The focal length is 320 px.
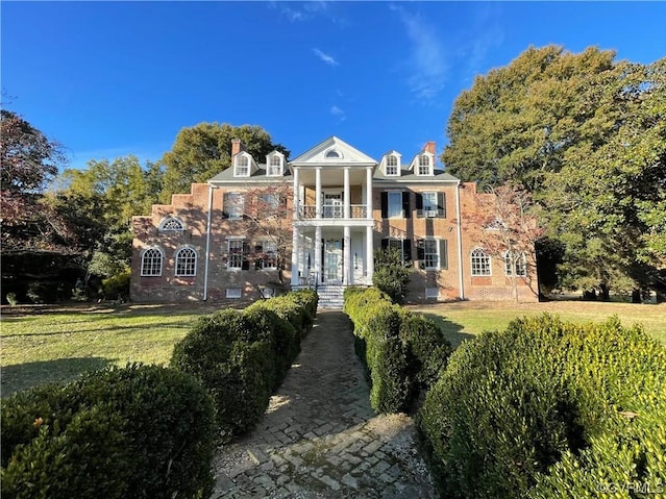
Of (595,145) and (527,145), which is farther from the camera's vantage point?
(527,145)

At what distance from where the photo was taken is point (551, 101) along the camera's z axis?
73.7 ft

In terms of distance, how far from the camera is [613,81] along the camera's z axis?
44.3ft

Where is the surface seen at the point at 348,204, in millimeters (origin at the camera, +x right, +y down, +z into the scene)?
(907, -2590, 18467)

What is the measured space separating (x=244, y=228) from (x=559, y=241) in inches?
791

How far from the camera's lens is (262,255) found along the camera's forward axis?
1884 cm

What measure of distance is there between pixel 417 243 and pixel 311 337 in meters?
12.6

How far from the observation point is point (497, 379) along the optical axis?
7.50 ft

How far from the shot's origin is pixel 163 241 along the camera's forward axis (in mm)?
20020

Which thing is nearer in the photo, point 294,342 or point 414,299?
point 294,342

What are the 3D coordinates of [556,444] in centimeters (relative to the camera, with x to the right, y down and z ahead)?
(136, 119, 194)

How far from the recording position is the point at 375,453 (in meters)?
3.49

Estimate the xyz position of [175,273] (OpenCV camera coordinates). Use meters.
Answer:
(-9.71, 1.48, 19.75)

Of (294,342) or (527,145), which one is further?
(527,145)

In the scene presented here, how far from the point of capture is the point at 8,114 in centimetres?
1183

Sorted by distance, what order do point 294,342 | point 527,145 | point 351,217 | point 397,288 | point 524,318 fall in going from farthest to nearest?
point 527,145 → point 351,217 → point 397,288 → point 294,342 → point 524,318

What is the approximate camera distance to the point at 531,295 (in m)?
19.5

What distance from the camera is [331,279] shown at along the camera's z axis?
65.9 ft

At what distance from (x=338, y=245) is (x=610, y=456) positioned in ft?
62.5

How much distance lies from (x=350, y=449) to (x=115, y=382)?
261 cm

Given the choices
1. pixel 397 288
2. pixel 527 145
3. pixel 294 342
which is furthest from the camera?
pixel 527 145

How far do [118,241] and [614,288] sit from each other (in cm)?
3232

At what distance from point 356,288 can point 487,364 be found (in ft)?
38.7
